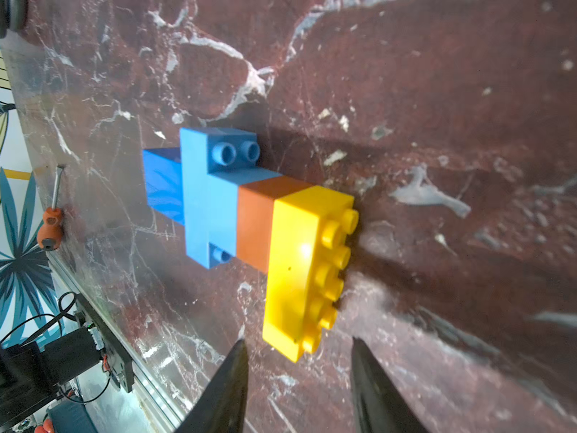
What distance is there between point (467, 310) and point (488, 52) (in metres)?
0.08

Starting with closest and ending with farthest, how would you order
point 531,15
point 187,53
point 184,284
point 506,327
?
point 531,15
point 506,327
point 187,53
point 184,284

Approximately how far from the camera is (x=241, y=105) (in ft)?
0.43

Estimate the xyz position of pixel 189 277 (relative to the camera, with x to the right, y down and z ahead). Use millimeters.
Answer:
(-84, 48, 210)

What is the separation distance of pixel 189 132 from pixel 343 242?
0.08m

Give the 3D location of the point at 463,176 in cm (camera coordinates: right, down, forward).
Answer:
(5.9, -1.3, 7.9)

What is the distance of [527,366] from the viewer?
0.08 m

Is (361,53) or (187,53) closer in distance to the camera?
(361,53)

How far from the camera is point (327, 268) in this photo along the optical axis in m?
0.09

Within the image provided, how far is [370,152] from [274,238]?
5.0 cm

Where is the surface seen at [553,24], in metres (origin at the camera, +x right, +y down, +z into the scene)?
(0.069, -0.047, 0.060)

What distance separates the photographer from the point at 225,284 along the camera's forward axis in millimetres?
180

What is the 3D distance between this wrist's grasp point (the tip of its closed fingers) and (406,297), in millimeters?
49

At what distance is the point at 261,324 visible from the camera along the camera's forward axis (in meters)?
0.17

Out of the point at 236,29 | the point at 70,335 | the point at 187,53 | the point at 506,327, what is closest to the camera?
the point at 506,327

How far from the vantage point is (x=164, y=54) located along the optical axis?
0.519ft

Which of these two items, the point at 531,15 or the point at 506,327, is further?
the point at 506,327

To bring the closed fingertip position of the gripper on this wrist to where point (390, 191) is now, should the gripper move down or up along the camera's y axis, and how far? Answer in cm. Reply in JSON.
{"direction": "up", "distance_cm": 5.8}

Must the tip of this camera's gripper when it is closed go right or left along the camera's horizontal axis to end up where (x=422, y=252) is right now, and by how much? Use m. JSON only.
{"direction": "right", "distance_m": 0.048}

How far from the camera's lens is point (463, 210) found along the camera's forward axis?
3.21 inches

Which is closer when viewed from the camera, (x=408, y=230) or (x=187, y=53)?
(x=408, y=230)

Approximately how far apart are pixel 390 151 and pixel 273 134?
0.06 metres

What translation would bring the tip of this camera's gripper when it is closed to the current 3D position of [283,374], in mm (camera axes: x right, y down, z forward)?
(-7, 49, 68)

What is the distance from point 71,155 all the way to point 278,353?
350mm

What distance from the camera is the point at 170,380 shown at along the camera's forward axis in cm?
29.8

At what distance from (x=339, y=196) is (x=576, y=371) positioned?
9.2 cm

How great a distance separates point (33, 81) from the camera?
34.1 centimetres
